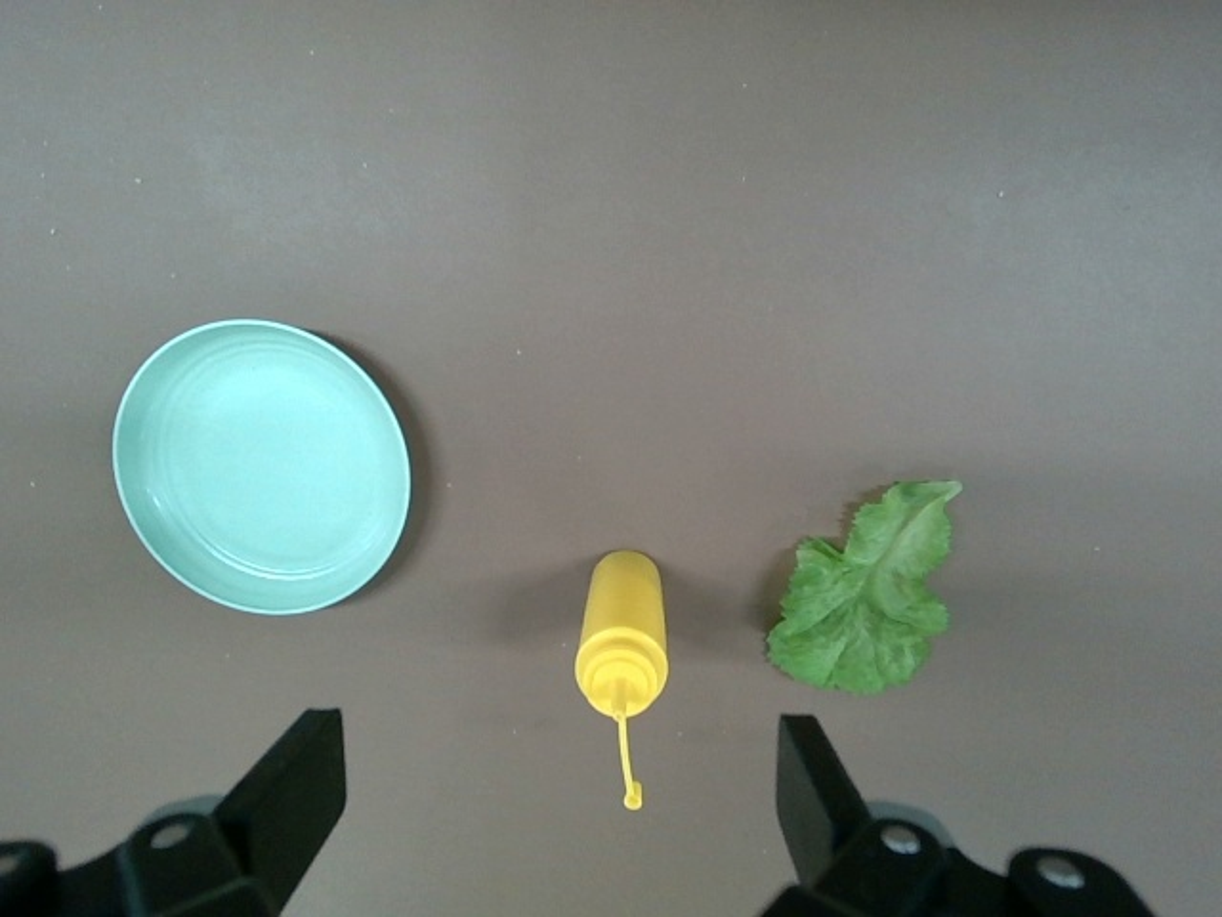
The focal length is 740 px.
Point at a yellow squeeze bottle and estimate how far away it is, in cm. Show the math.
Pixel: (623, 631)
Opposite edges: (577, 679), (667, 679)
Size in pixels = 667 - 577 = 90 px
Physical size ~ 4.1 cm
Depth = focal length * physical size / size in pixels = 740 * 4.1 / 90 = 33.7 cm
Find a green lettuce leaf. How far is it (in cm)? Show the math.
Pixel: (869, 589)
Opposite edges: (851, 692), (870, 500)
Size in pixels = sqrt((870 - 851)**2 + (692 - 500)**2) = 193 px
Physical size ~ 13.8 cm
Depth = focal length * physical size / size in pixels = 740 * 13.8 / 193 = 52.9 cm
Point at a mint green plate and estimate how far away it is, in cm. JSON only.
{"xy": [262, 465], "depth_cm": 50.0}
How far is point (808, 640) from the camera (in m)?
0.503
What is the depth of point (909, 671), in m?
0.508
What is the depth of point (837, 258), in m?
0.462
